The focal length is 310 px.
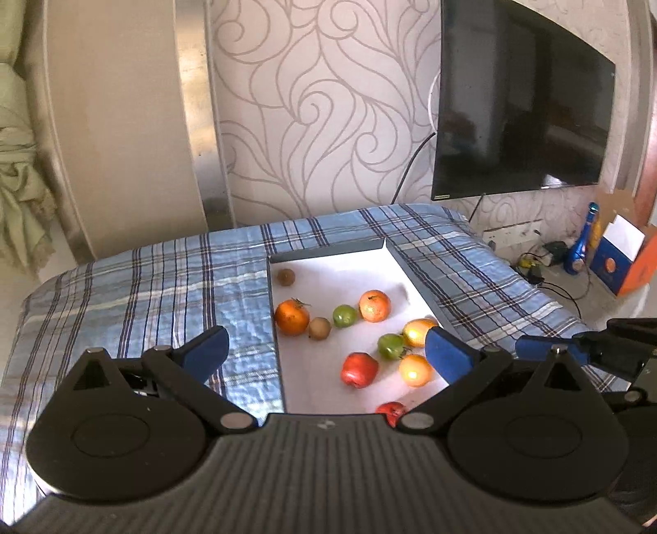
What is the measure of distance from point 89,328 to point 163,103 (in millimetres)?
392

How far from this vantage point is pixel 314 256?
1.383ft

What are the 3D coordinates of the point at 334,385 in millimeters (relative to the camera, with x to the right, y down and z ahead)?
(6, 122, 278)

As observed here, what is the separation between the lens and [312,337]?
1.068 feet

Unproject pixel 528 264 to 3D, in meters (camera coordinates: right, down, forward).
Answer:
(0.779, 0.025, 1.009)

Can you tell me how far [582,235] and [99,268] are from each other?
1483mm

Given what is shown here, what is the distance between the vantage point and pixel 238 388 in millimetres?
279

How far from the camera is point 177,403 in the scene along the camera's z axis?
0.204ft

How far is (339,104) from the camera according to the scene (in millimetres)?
581

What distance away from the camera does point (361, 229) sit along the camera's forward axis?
0.53 m

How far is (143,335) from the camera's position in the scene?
0.34m

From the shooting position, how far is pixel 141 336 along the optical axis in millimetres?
333

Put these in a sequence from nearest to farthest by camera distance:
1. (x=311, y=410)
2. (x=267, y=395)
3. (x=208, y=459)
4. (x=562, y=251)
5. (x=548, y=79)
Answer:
(x=208, y=459), (x=311, y=410), (x=267, y=395), (x=548, y=79), (x=562, y=251)

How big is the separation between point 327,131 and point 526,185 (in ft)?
1.96

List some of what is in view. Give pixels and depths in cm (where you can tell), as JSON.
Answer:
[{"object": "orange box", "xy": [625, 262]}, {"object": "blue bottle", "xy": [582, 242], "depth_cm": 90.2}, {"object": "television", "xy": [518, 123], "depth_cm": 62.1}]

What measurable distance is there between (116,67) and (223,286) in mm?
446

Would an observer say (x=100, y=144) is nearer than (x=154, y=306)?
No

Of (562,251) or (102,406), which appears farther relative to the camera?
(562,251)
